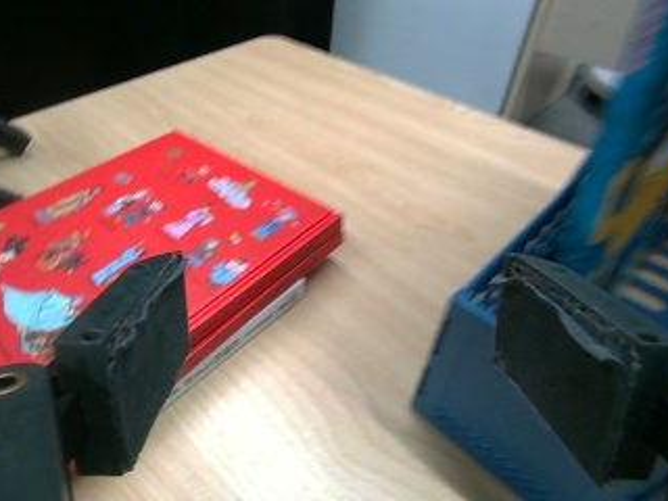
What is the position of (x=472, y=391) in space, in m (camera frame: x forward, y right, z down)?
(0.198, 0.059, 0.060)

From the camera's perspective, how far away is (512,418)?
0.188 metres

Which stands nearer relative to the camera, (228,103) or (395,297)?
(395,297)

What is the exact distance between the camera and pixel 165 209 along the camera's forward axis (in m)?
0.285

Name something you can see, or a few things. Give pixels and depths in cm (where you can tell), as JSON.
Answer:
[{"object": "books", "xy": [101, 241], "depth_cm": 26.0}, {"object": "rack", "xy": [631, 209]}]

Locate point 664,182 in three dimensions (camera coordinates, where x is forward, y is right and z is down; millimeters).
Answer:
(222, 154, -32)

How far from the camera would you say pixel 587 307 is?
0.245 feet

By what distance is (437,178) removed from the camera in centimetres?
39.3

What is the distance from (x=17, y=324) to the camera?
0.701ft

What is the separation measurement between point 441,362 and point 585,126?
6.062ft

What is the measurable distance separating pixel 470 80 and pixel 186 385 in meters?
1.565

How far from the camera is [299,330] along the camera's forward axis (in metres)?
0.269

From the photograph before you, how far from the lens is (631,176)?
0.166 m

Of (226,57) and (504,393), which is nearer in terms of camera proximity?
(504,393)

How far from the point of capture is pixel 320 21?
1484mm

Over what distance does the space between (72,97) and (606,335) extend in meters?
1.654

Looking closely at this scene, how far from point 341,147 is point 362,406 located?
0.255m

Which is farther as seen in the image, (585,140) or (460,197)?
(585,140)
